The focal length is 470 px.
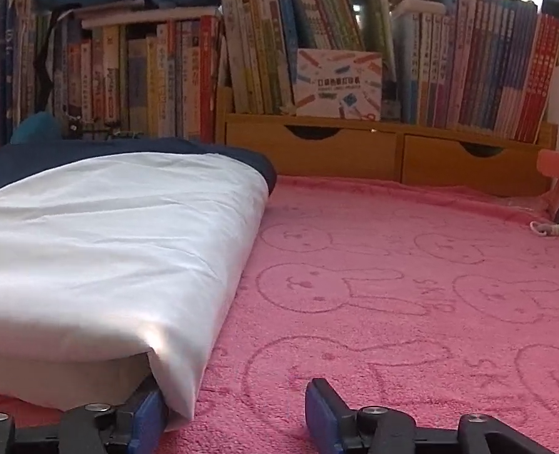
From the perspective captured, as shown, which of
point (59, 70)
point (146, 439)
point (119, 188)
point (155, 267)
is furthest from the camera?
point (59, 70)

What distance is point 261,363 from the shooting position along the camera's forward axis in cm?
20.2

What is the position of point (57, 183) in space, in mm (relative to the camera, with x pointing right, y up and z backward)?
(-139, 30, -273)

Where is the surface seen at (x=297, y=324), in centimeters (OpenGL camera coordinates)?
(1.0, -5.0, -24.1)

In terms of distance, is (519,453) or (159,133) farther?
(159,133)

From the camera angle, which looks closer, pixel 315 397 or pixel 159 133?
pixel 315 397

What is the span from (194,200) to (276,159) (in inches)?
14.45

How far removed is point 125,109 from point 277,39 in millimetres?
247

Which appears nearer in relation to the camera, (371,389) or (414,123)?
(371,389)

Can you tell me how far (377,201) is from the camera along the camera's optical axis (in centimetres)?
54.2

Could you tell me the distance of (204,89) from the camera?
2.014 ft

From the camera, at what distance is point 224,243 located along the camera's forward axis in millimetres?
239

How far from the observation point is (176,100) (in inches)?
25.55

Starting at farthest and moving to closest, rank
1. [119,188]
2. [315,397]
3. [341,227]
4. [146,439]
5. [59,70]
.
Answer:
1. [59,70]
2. [341,227]
3. [119,188]
4. [315,397]
5. [146,439]

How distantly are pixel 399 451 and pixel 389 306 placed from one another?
194 mm

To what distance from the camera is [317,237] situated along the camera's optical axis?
38.8 cm

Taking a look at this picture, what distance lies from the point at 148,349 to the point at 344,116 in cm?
53.3

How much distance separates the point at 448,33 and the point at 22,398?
0.661 metres

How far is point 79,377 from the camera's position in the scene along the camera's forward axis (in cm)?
14.9

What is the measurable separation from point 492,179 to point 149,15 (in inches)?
21.07

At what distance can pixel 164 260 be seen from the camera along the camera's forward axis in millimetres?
191

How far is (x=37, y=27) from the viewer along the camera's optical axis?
58.5 cm

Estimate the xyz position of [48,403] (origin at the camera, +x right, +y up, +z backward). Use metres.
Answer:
(-0.087, -0.065, -0.152)
